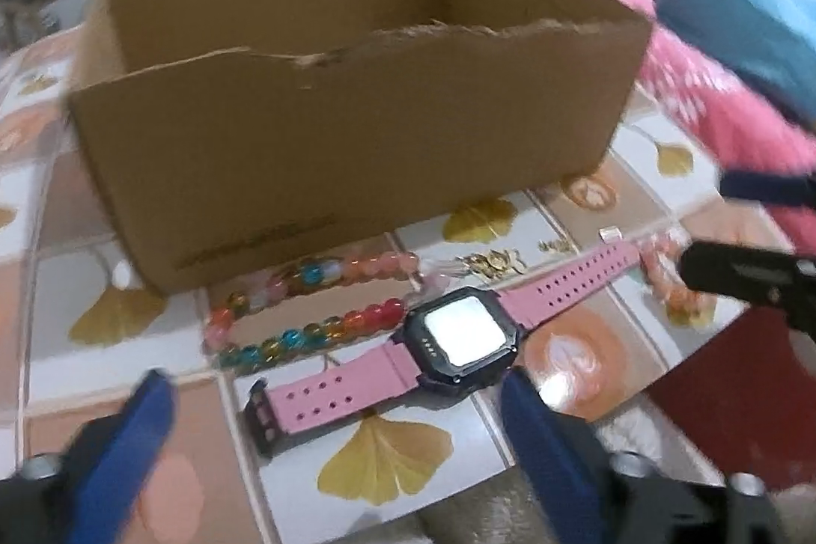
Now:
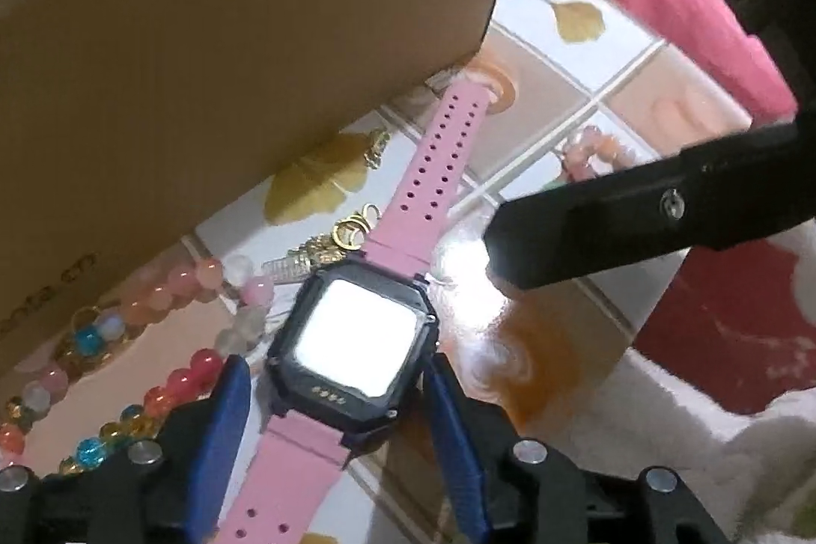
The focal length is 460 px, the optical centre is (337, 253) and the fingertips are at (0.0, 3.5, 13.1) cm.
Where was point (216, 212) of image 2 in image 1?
[411, 224]
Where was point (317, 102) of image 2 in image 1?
[492, 174]
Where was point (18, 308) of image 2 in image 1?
[270, 229]
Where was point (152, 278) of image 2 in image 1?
[362, 251]
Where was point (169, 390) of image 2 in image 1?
[364, 314]
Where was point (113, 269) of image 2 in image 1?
[340, 236]
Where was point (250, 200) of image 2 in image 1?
[434, 223]
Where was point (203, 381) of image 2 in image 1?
[389, 317]
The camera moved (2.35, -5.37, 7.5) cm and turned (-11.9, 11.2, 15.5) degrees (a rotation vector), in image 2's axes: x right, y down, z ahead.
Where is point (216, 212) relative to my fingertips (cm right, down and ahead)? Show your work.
Same point in image 1: (411, 224)
Lens distortion: small
With the camera's turn undone = (411, 224) rotated by (11.9, -11.2, -15.5) degrees = (298, 120)
Disparity in y = 120 − 212 = -92 px
Pixels from centre = 120 − 253 = -133 px
Depth = (focal length × move down − pixels from centre × move ahead) ÷ disparity = (460 × (-5.37) − (-133) × 7.5) ÷ (-92) = (-2470.2 − (-997.5)) ÷ (-92) = -1472.7 ÷ (-92) = 16.0 cm
Right of the camera = (x − centre x) × depth ÷ focal length = (216 − 337) × 16.0 ÷ 460 = -4.2 cm
Down from the camera = (y − centre y) × depth ÷ focal length = (212 − 253) × 16.0 ÷ 460 = -1.4 cm
From the fingertips = (right, down, depth) − fingertips = (-4.2, -1.4, 16.0) − (0.0, 3.5, 13.1) = (-4.2, -4.9, 2.9) cm
Between the fingers? no
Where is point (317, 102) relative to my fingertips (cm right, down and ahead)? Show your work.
Same point in image 1: (492, 174)
Lens distortion: too large to triangulate
Depth by eye ≈ 15.7 cm
Right of the camera = (x − centre x) × depth ÷ focal length = (317 − 337) × 15.7 ÷ 460 = -0.7 cm
Down from the camera = (y − centre y) × depth ÷ focal length = (102 − 253) × 15.7 ÷ 460 = -5.2 cm
From the fingertips = (right, down, depth) − fingertips = (-0.7, -5.2, 15.7) − (0.0, 3.5, 13.1) = (-0.7, -8.7, 2.6) cm
Between the fingers? no
